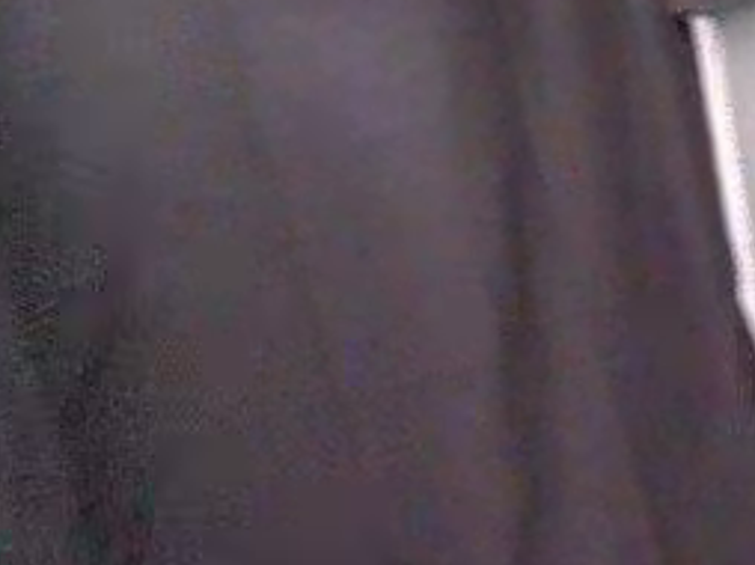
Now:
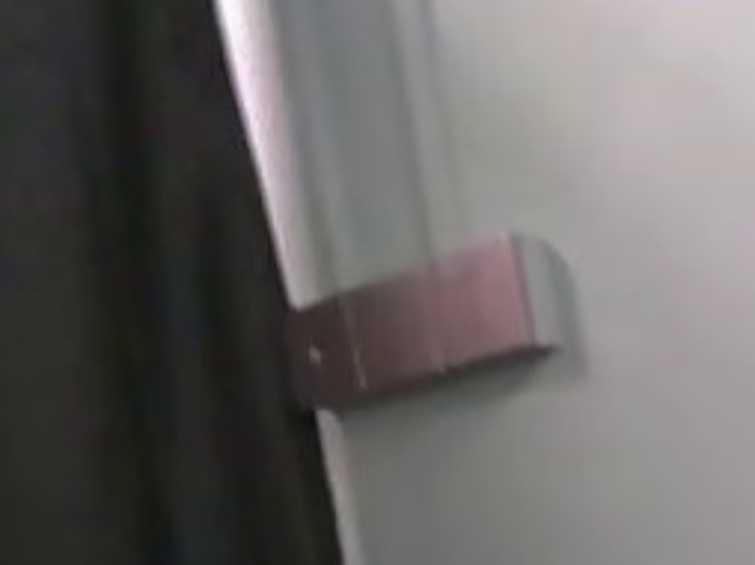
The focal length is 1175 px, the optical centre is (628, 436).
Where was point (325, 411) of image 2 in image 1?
[700, 14]
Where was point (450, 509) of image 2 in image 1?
out of view
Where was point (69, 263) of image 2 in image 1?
out of view
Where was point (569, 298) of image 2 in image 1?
out of view
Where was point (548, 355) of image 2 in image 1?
out of view
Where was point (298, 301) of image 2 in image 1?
out of view
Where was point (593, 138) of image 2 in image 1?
out of view
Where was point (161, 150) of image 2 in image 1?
out of view
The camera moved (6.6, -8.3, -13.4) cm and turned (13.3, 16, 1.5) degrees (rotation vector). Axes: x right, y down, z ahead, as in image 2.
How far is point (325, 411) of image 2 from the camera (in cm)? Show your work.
Match in image 1: (700, 14)
Lens distortion: small
Corrected for the turn = (700, 14) rotated by (-13.3, -16, -1.5) degrees = (364, 301)
Shift in y = 301 - 411 = -110 px
Pixels from centre = 301 - 436 = -135 px
Depth = (focal length * move down - pixels from centre * move ahead) / shift = (1175 * (-8.3) - (-135) * (-13.4)) / (-110) = (-9752.5 - 1809) / (-110) = -11561.5 / (-110) = 105.1 cm
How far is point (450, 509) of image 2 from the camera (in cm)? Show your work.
Match in image 1: out of view, so can't triangulate
Depth by eye ≈ 98.1 cm
